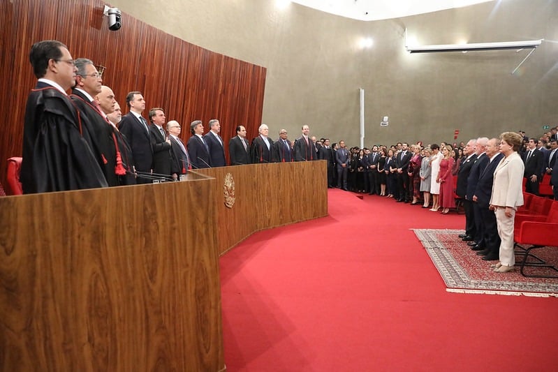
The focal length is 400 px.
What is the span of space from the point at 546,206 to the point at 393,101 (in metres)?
9.89

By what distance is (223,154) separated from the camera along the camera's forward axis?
582 centimetres

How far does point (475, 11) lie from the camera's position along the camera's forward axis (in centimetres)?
1227

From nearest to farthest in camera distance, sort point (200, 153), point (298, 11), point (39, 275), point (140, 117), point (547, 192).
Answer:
point (39, 275) < point (140, 117) < point (200, 153) < point (547, 192) < point (298, 11)

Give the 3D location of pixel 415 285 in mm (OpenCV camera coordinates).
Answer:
(1123, 818, 3283)

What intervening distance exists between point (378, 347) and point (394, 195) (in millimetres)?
7784

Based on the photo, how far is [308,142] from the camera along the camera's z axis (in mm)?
8258

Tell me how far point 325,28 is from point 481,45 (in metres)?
4.81

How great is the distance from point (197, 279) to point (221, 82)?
6.75 meters

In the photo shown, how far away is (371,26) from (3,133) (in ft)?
38.9

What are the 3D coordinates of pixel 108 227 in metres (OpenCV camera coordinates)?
(-0.65, 0.16, 1.51)

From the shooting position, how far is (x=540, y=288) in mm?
3127

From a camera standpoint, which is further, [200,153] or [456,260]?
[200,153]

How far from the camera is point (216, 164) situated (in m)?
5.81

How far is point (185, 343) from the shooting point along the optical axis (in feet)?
5.79

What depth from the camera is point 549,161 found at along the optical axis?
7359 millimetres

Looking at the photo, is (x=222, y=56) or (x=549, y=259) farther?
(x=222, y=56)

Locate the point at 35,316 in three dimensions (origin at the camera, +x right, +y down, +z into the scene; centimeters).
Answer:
(-81, 44, 133)

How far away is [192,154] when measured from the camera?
17.7 feet

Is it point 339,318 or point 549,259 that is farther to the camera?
point 549,259

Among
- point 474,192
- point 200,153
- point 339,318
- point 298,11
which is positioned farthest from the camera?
point 298,11

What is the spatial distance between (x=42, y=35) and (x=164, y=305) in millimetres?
3803

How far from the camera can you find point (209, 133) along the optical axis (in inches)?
228
